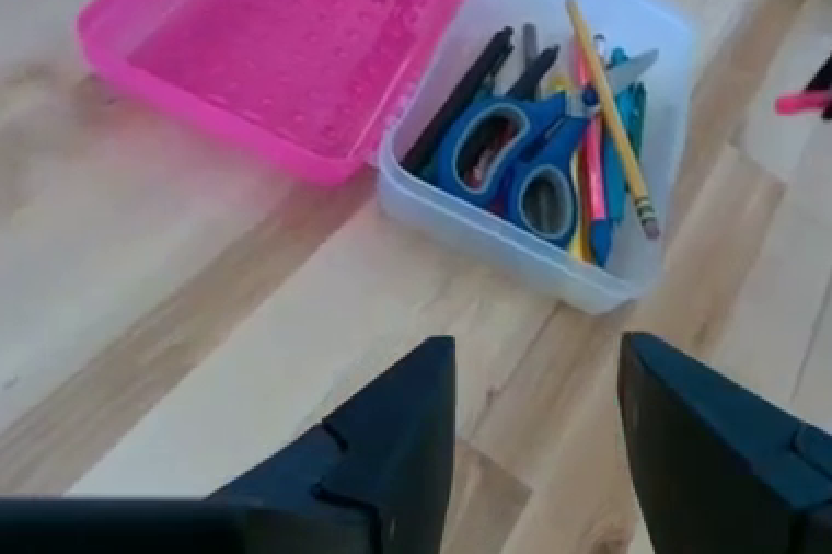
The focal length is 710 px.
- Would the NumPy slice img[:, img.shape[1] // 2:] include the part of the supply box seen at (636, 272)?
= yes
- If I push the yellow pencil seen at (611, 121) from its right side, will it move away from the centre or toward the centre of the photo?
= toward the centre
